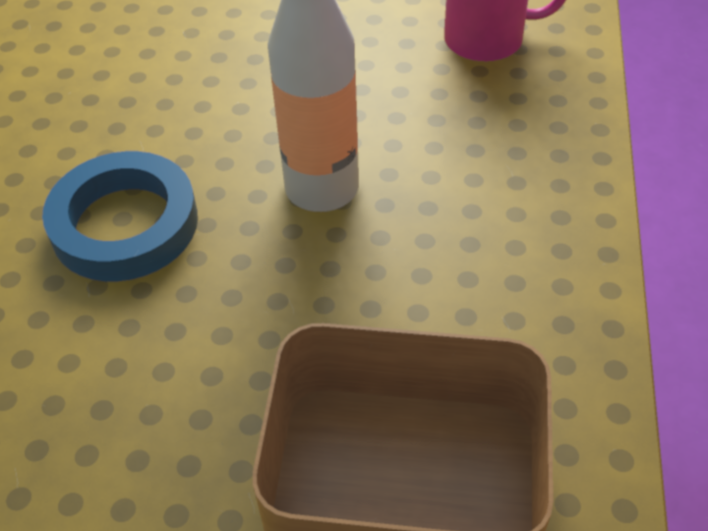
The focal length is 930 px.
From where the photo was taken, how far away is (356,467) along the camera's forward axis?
584 mm

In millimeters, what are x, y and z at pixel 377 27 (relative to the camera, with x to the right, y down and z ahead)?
(22, -223, 875)

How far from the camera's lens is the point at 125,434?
607mm

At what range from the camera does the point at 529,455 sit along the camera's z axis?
58.7 cm

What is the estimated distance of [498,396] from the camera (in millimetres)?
602

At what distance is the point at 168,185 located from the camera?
2.352 feet

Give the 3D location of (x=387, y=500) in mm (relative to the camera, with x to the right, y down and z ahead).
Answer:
(21, 144, 570)

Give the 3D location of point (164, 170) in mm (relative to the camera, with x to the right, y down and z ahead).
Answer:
(-148, -74, 727)

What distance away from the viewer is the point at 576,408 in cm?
61.1

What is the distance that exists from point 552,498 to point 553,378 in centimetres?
14.7

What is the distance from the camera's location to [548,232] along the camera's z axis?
0.708 meters

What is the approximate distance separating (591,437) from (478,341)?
0.108m

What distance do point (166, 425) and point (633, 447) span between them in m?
0.301

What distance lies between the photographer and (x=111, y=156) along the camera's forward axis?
73.9cm

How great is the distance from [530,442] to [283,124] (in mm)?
280

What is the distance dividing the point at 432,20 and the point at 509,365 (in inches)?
16.70

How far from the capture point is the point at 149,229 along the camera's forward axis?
0.688 m
